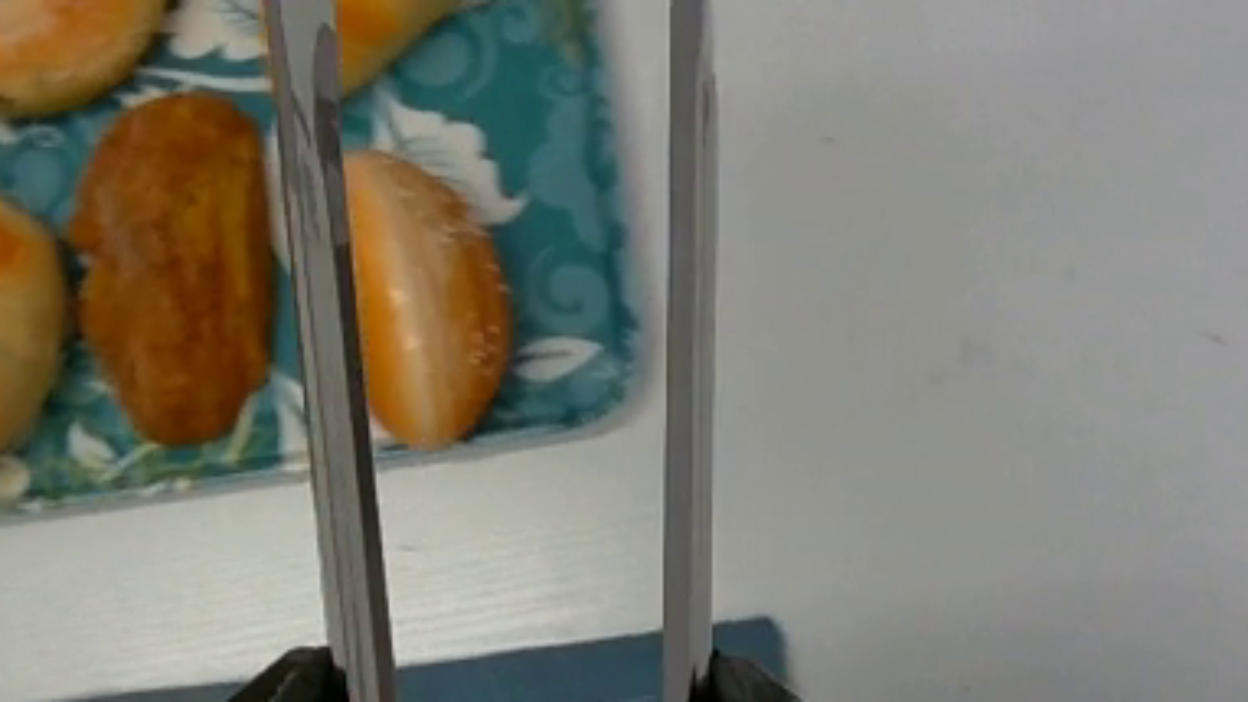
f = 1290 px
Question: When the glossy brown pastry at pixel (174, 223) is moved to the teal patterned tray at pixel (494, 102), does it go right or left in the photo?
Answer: Right

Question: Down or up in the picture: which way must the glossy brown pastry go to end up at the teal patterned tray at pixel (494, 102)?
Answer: Up

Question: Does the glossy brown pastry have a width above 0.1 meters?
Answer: Nope

